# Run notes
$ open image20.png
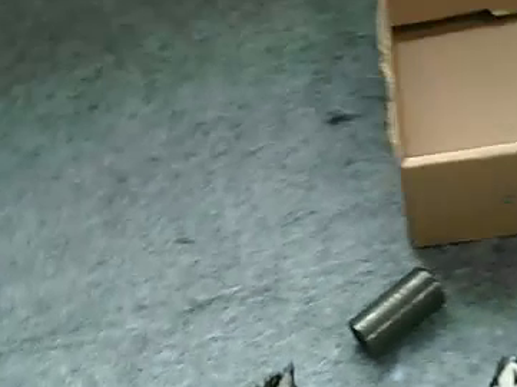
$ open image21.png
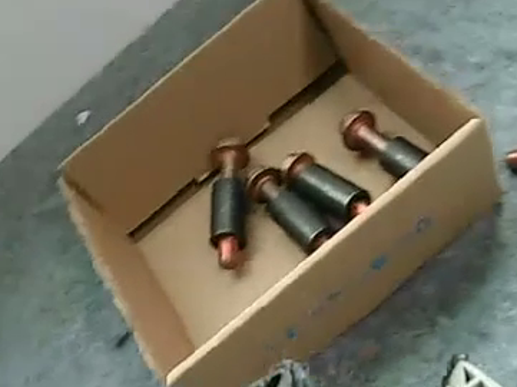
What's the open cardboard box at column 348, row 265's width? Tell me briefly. I'd estimate 15.8 cm.
